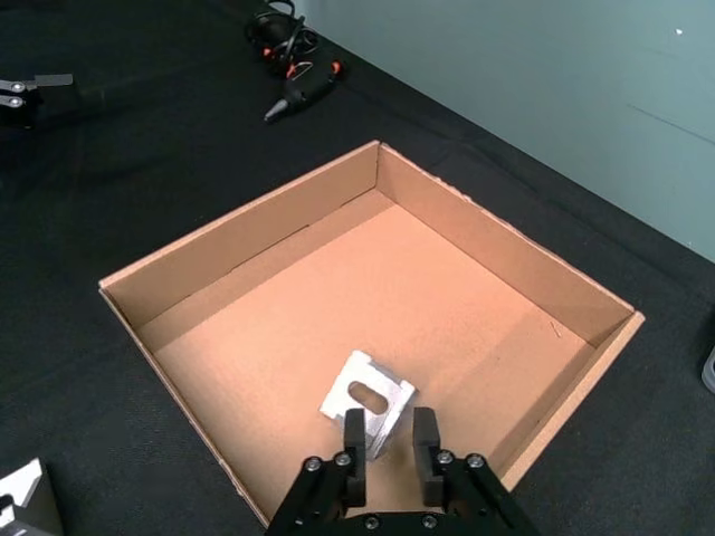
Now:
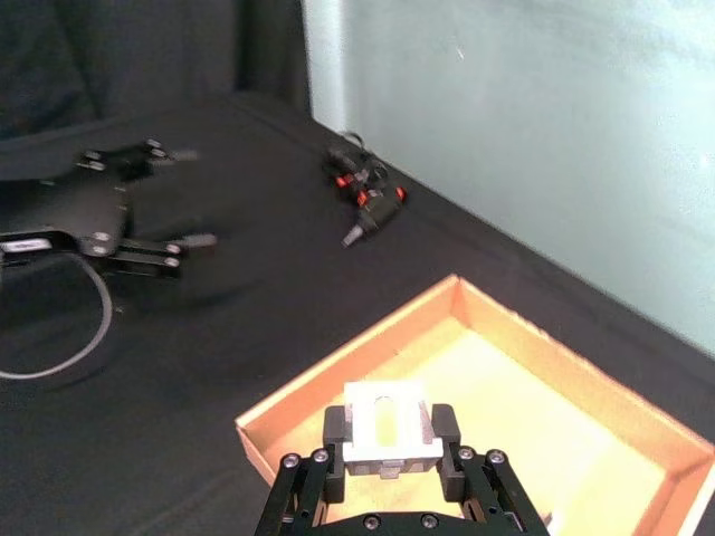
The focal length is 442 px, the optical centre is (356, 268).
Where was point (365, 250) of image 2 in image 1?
[289, 126]
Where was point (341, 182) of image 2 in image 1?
[266, 53]
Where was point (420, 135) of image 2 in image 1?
[381, 26]
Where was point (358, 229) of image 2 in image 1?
[282, 102]
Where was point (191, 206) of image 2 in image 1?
[96, 81]
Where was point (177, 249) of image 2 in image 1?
[21, 88]
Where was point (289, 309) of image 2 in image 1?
[195, 184]
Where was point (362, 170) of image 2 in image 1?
[290, 37]
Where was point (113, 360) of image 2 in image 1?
out of view
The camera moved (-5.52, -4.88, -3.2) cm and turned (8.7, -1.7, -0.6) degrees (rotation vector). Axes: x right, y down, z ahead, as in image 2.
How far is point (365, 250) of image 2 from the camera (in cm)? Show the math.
In image 1: (289, 126)
Lens distortion: small
With the camera's turn undone = (289, 126) rotated by (-8.7, 1.7, 0.6) degrees = (306, 197)
Disparity in x = 306 - 365 = -59 px
Pixels from centre = 306 - 356 = -50 px
Depth = (focal length * move right - pixels from centre * move ahead) / disparity = (442 * (-5.52) - (-50) * (-3.2)) / (-59) = (-2439.84 - 160) / (-59) = -2599.84 / (-59) = 44.1 cm
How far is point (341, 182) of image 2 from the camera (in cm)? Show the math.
In image 1: (266, 53)
Lens distortion: small
With the camera's turn undone = (266, 53) rotated by (-8.7, 1.7, 0.6) degrees = (286, 131)
Disparity in x = 286 - 341 = -55 px
Pixels from centre = 286 - 356 = -70 px
Depth = (focal length * move right - pixels from centre * move ahead) / disparity = (442 * (-5.52) - (-70) * (-3.2)) / (-55) = (-2439.84 - 224) / (-55) = -2663.84 / (-55) = 48.4 cm
